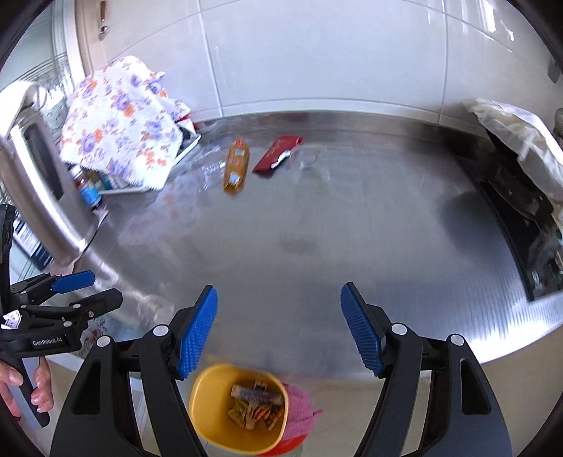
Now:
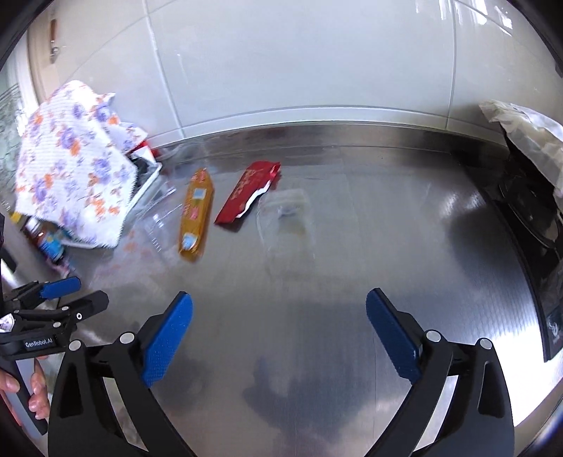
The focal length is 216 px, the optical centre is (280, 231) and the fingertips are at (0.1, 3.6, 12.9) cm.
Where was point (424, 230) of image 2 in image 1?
[420, 206]
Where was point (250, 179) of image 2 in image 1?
[280, 145]
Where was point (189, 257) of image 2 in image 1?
[231, 192]
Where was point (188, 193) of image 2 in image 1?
[230, 151]
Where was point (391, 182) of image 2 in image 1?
[392, 164]
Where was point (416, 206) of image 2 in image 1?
[413, 185]
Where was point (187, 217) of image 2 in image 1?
[232, 164]
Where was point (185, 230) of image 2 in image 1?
[231, 170]
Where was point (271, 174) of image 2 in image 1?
[296, 143]
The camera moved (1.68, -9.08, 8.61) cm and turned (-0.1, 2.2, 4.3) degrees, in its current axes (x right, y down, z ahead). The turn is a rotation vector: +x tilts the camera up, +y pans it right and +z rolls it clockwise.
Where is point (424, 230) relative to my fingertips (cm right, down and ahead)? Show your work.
In image 1: (420, 206)
Lens distortion: too large to triangulate
Depth ≈ 23.0 cm
Right of the camera ≈ 18.2 cm
Down from the camera ≈ 0.0 cm
From the fingertips = (right, down, depth) - fingertips = (18.2, 0.0, 23.0) - (0.1, 3.6, 12.9) = (18.1, -3.6, 10.1) cm
Between the fingers? no
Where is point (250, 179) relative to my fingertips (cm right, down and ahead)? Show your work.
In image 1: (280, 145)
Lens distortion: too large to triangulate
Depth ≈ 32.1 cm
Right of the camera ≈ -4.7 cm
Down from the camera ≈ -7.9 cm
From the fingertips = (right, down, depth) - fingertips = (-4.7, -7.9, 32.1) - (0.1, 3.6, 12.9) = (-4.8, -11.5, 19.2) cm
Between the fingers? no
